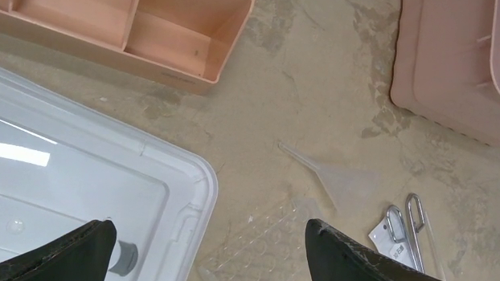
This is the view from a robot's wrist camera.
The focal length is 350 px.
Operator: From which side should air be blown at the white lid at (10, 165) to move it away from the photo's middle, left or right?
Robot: right
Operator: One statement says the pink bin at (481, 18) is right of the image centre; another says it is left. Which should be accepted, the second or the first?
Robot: the first
